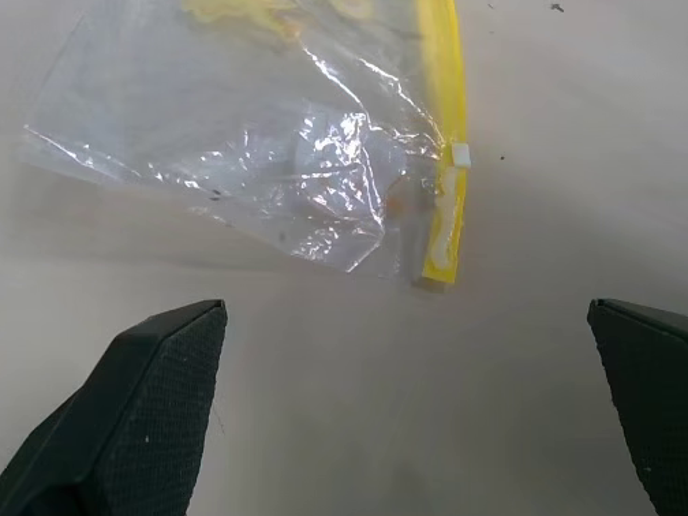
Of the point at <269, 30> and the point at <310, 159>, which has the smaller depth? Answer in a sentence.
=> In the depth comparison of the point at <269, 30> and the point at <310, 159>, the closer one is the point at <310, 159>.
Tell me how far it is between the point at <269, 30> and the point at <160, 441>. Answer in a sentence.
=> The vector from the point at <269, 30> to the point at <160, 441> has a length of 19.5 cm.
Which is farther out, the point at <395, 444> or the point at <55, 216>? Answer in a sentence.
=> Comparing how far the point at <395, 444> and the point at <55, 216> are from the camera, the farther is the point at <55, 216>.
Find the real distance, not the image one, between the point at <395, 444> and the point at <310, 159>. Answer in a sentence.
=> The distance of the point at <395, 444> from the point at <310, 159> is about 9.9 cm.
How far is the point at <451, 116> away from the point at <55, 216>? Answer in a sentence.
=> A straight line from the point at <451, 116> to the point at <55, 216> would be 13.9 cm long.
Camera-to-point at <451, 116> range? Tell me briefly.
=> The point at <451, 116> is at a depth of 20.5 cm.
